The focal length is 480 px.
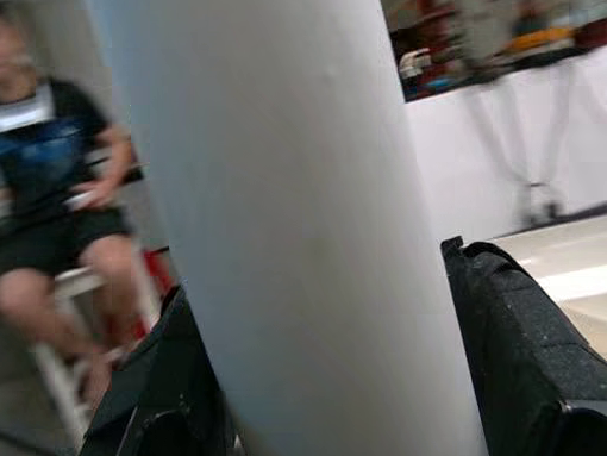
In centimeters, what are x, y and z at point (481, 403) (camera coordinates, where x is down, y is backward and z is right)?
(2.6, -7.0, 2.6)

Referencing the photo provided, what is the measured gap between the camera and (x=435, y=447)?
2.46 inches

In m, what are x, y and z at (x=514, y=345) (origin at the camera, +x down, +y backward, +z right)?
(0.016, -0.065, 0.029)

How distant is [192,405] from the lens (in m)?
0.063

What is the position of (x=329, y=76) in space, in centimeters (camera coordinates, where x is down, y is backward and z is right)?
(-1.7, -5.5, 0.3)

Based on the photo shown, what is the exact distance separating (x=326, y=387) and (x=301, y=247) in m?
0.018

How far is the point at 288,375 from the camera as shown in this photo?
60 millimetres

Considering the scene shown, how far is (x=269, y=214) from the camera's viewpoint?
2.17 inches

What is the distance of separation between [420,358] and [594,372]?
22 millimetres

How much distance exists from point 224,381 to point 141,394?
1.1 centimetres

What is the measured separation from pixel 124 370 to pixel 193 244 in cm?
2.3

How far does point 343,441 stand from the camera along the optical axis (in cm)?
6.1

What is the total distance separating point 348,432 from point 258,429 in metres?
0.012

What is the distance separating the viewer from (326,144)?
5.5 centimetres

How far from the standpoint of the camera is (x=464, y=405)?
6.5 cm

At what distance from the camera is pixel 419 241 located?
0.062 meters

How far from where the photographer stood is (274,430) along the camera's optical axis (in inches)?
2.46
